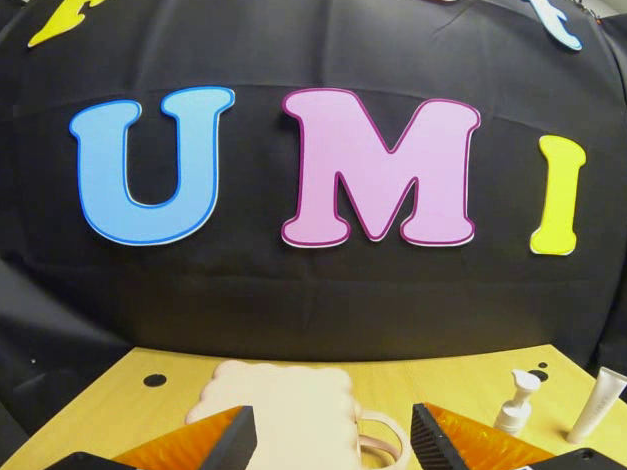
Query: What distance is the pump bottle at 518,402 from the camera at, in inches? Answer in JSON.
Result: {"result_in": 11.0}
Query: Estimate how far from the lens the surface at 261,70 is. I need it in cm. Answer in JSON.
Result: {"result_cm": 50.9}
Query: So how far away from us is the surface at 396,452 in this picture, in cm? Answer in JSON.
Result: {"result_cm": 34.3}
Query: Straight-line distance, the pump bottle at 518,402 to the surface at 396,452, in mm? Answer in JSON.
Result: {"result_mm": 189}
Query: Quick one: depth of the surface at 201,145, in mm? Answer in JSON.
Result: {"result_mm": 521}
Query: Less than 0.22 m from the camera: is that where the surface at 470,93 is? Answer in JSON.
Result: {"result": false}
